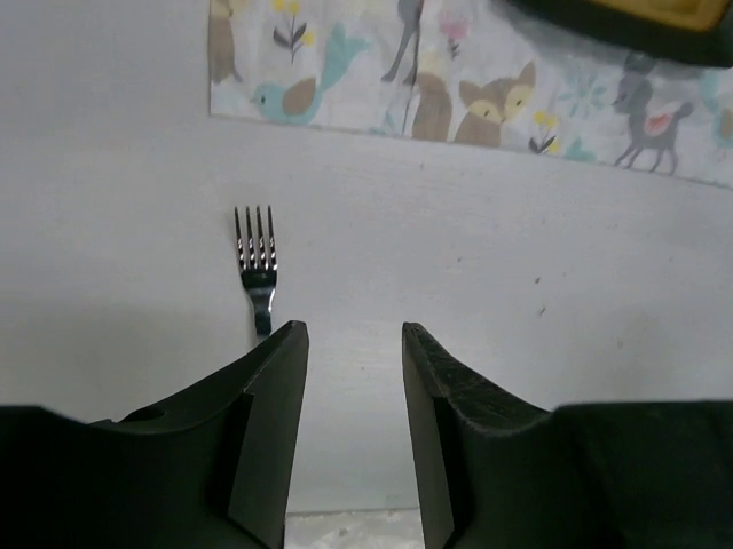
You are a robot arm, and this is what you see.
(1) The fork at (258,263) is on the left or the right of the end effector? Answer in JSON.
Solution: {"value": "left"}
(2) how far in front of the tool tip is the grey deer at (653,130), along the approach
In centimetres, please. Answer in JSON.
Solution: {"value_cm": 22.2}
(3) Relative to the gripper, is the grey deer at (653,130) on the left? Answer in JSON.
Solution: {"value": false}
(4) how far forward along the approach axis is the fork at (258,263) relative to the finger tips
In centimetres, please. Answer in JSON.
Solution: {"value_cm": 11.4}
